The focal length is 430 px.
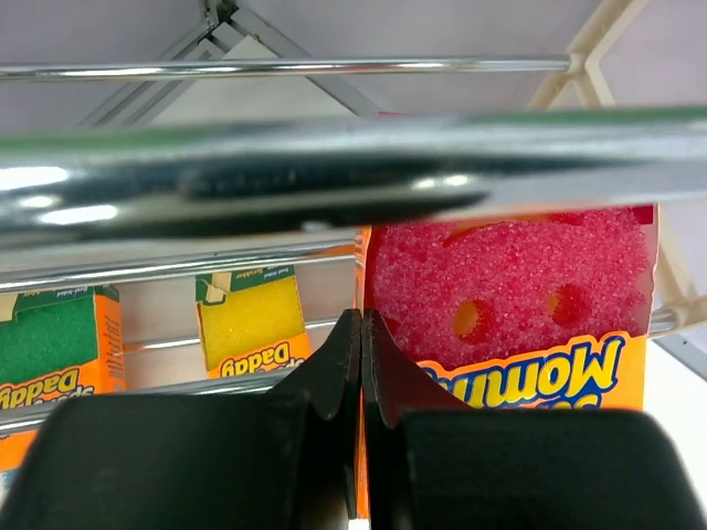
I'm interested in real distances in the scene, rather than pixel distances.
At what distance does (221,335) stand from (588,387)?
22.7cm

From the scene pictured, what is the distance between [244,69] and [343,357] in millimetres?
203

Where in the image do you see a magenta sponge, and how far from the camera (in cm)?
[519, 298], 14.5 cm

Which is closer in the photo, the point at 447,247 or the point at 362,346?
the point at 362,346

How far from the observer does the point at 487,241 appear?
0.143m

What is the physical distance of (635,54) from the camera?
0.258m

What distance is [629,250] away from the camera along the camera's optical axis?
5.87 inches

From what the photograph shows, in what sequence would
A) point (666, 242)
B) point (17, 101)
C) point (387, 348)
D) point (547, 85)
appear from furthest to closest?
point (17, 101) > point (547, 85) > point (666, 242) > point (387, 348)

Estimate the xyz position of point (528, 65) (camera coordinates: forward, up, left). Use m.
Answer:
(0.271, 0.127, -0.107)

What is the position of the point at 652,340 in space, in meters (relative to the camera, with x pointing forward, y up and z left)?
(0.431, -0.076, -0.296)

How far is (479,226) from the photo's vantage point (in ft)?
0.465

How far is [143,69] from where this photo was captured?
0.734ft

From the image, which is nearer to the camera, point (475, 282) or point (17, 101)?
point (475, 282)

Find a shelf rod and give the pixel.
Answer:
(331, 166)

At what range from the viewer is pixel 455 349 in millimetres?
143

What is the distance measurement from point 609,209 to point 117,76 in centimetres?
23.9

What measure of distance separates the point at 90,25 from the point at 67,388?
315 millimetres

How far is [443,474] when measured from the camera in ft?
0.100

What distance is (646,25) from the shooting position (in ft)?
0.797
